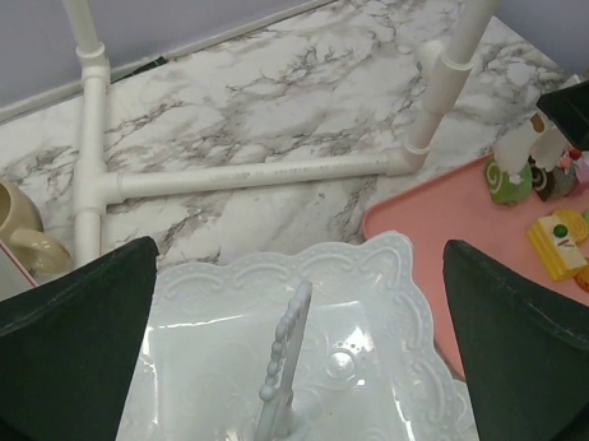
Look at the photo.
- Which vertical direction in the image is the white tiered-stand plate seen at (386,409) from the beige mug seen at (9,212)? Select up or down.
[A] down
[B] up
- [A]
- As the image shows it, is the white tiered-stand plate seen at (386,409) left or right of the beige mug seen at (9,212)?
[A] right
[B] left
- [A]
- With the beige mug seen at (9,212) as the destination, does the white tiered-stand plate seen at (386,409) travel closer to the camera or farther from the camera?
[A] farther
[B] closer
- [A]
